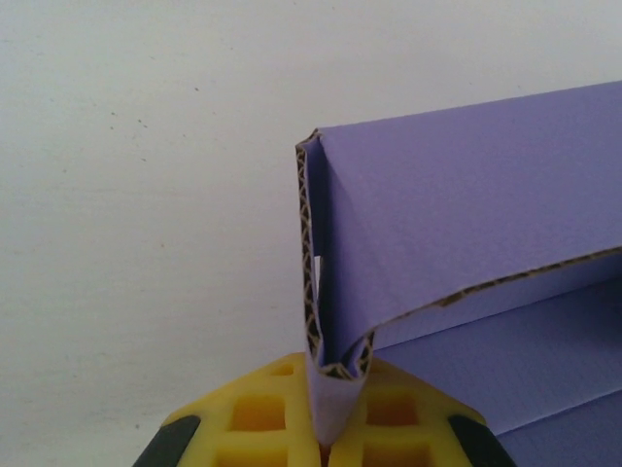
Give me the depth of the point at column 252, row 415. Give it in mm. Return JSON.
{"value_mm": 72}
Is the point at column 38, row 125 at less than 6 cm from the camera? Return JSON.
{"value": false}
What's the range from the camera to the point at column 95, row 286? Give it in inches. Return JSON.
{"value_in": 5.1}
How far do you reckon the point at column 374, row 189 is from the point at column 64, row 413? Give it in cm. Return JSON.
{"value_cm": 12.1}
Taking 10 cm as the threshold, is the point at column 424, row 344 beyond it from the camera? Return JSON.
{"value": true}
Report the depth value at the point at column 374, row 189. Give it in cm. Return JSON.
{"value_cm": 6.7}
